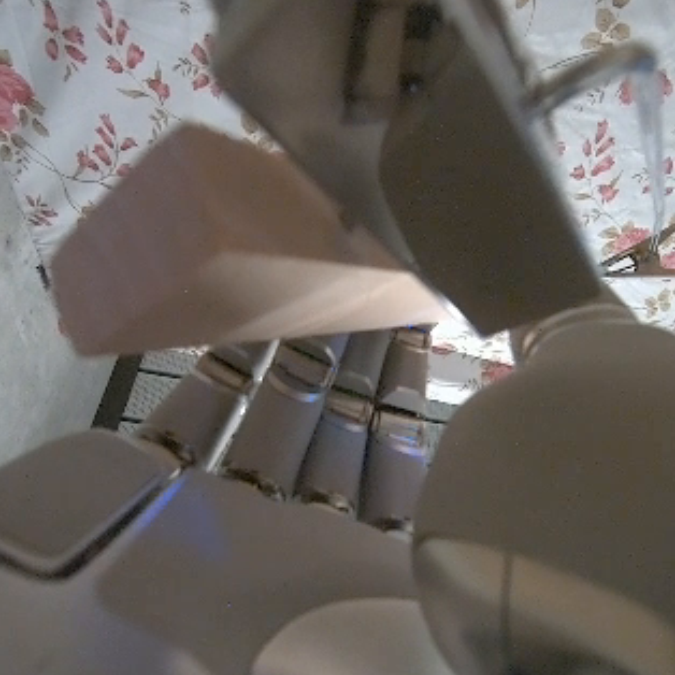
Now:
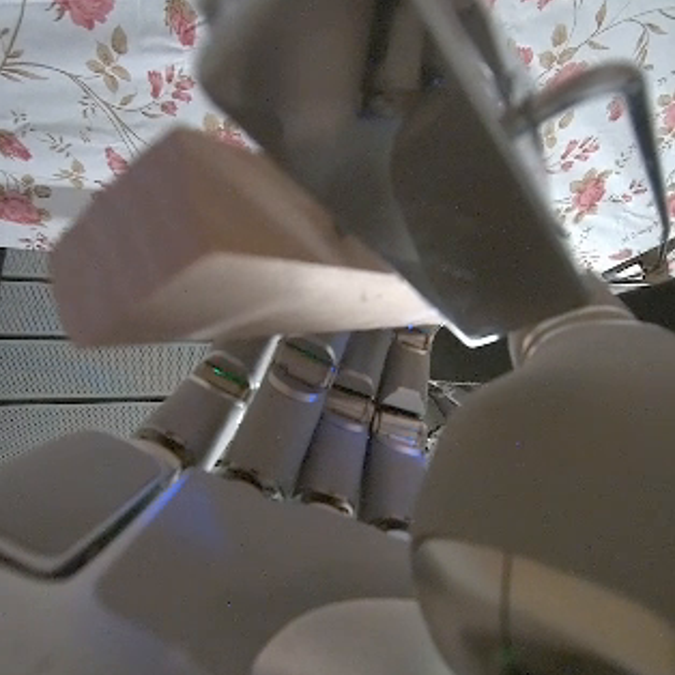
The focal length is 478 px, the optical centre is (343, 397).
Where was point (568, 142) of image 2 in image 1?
out of view
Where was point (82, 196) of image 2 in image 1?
hidden
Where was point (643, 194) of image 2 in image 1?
out of view
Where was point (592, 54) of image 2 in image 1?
out of view
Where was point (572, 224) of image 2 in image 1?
out of view
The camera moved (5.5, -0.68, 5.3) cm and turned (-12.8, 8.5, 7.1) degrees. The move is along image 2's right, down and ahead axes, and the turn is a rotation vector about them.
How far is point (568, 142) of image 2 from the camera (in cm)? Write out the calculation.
In image 1: out of view, so can't triangulate
Depth ≈ 72.6 cm
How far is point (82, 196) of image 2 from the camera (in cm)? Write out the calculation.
In image 1: hidden, so can't triangulate
Depth ≈ 70.3 cm
